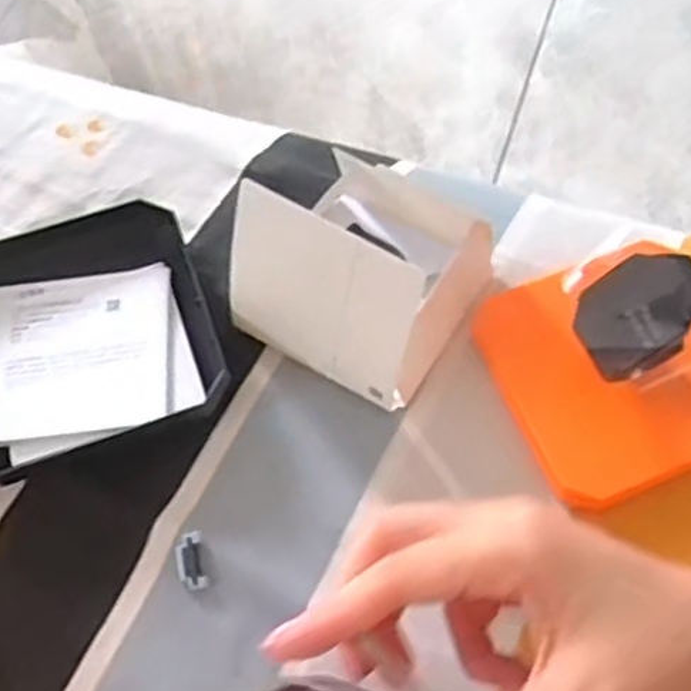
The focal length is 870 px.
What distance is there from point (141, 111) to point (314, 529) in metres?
0.240

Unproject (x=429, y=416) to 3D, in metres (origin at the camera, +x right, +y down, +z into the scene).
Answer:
(0.035, 0.029, 0.355)

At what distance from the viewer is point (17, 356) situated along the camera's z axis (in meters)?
0.373

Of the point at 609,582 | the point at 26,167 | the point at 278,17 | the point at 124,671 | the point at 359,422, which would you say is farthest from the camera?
the point at 278,17

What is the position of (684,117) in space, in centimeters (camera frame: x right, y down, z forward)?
(37.0, -24.9, 92.4)

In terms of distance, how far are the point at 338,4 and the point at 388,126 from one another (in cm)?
19.1

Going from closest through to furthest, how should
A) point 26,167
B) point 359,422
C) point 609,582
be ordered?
point 609,582 < point 359,422 < point 26,167

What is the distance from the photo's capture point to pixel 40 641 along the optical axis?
32.6 centimetres

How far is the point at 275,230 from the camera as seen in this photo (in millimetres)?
323

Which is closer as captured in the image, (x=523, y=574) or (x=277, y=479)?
(x=523, y=574)

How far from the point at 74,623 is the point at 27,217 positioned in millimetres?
188

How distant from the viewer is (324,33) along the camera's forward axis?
1022 mm

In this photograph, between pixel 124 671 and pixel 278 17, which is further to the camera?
pixel 278 17

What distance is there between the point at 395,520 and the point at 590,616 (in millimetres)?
66

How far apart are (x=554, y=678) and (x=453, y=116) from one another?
2.568 ft

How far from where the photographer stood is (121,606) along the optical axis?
0.330 meters

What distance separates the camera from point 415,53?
38.39 inches

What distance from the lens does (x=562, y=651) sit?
9.12 inches

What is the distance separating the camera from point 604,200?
0.888 meters

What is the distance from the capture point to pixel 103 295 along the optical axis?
1.258ft

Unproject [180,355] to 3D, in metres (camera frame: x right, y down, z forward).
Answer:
(-0.068, 0.004, 0.367)

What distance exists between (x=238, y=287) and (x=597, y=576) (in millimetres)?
183
